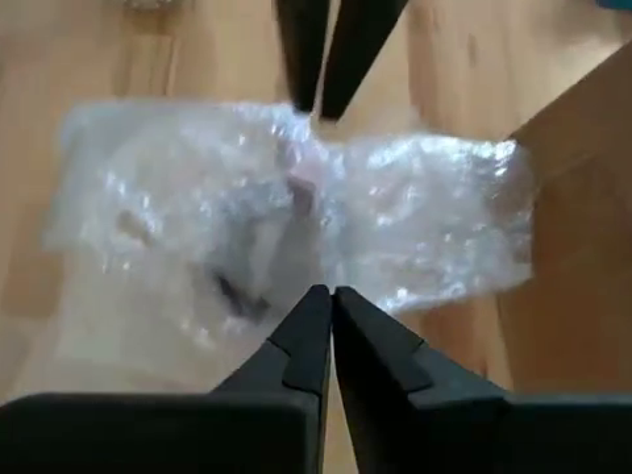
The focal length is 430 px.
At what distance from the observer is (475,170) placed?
0.301 metres

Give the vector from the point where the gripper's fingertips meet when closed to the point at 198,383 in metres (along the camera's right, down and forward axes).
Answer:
(-0.075, 0.066, 0.134)

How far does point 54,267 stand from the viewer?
0.256 metres

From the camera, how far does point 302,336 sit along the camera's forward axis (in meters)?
0.075

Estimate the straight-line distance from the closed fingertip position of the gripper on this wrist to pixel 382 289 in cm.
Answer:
16.6

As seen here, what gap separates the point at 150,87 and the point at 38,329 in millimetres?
176

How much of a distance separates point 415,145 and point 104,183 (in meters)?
0.210

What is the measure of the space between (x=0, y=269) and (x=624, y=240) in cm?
34.7

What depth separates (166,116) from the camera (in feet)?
0.933

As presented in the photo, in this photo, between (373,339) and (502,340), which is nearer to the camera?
(373,339)

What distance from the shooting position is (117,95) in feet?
0.961

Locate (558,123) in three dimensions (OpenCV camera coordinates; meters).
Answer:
(0.149, -0.070, 0.264)

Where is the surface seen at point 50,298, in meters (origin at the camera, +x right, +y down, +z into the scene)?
(-0.161, 0.037, 0.252)

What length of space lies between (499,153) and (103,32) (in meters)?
0.298

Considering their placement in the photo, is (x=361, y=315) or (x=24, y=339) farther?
(x=24, y=339)

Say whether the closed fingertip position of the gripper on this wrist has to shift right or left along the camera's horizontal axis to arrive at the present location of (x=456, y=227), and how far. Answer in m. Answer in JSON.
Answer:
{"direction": "right", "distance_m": 0.086}

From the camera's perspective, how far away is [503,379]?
0.906 feet

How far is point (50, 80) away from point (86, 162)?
0.234ft

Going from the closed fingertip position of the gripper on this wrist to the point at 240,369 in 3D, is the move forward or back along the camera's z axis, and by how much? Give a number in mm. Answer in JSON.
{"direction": "back", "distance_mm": 45}

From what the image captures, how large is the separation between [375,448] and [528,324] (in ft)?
0.795

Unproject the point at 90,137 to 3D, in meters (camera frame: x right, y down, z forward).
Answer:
(-0.149, -0.066, 0.276)

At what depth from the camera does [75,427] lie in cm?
3.3

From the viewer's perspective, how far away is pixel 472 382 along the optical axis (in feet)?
0.202

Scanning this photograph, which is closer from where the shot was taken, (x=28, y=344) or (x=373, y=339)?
(x=373, y=339)

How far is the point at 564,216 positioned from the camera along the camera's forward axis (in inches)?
10.07
